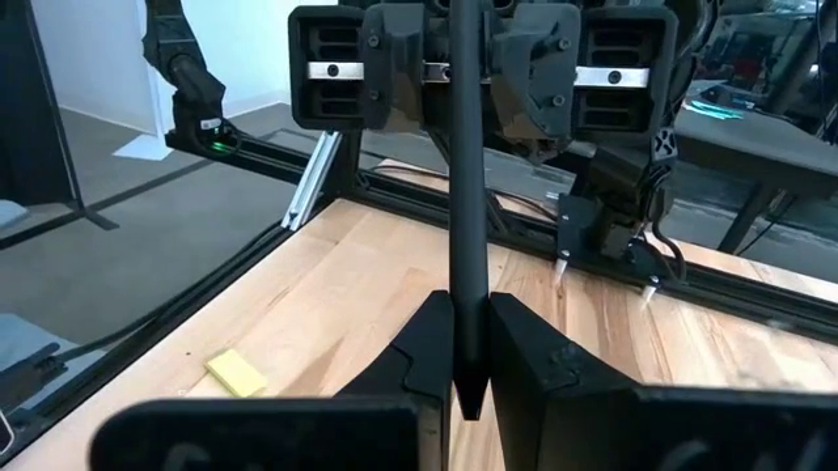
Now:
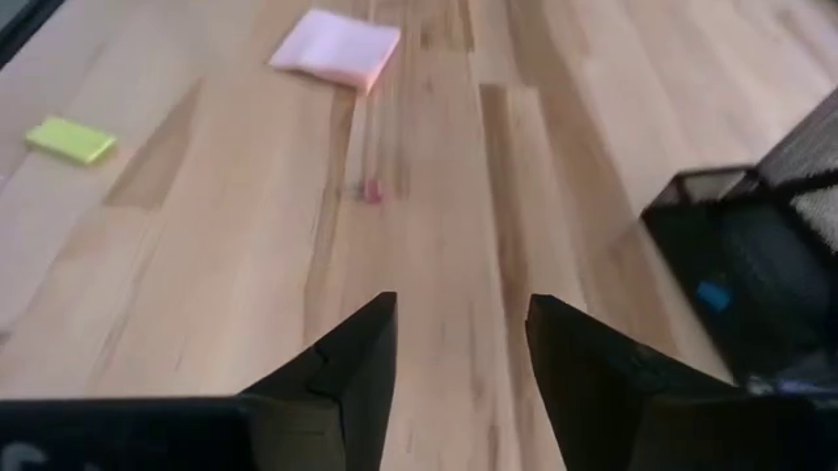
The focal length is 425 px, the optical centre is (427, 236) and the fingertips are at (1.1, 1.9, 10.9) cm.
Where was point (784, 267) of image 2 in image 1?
out of view
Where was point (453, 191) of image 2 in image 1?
out of view
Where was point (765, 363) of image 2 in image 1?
out of view
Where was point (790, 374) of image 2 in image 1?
out of view
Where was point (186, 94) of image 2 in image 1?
[328, 350]
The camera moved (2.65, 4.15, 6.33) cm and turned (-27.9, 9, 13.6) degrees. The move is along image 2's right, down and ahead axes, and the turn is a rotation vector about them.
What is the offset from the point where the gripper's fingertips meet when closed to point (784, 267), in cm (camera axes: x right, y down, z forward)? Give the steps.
In image 1: out of view, so can't triangulate
Estimated depth ≈ 22.3 cm
Right of the camera ≈ 19.0 cm
Down from the camera ≈ 1.7 cm
From the fingertips = (right, down, depth) - fingertips = (19.0, 1.7, 22.3) - (1.1, 1.9, 10.9) = (17.9, -0.2, 11.4) cm
Would closing now pinch that exact spot? no
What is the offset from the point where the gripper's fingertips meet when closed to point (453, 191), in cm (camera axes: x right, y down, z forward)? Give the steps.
In image 1: out of view, so can't triangulate
Estimated depth ≈ 25.4 cm
Right of the camera = (x - centre x) · depth / focal length = (453 - 427) · 25.4 / 425 = 1.6 cm
Down from the camera = (y - centre y) · depth / focal length = (191 - 236) · 25.4 / 425 = -2.7 cm
From the fingertips = (right, down, depth) - fingertips = (1.6, -2.7, 25.4) - (1.1, 1.9, 10.9) = (0.5, -4.6, 14.5) cm
Would closing now pinch that exact spot? no
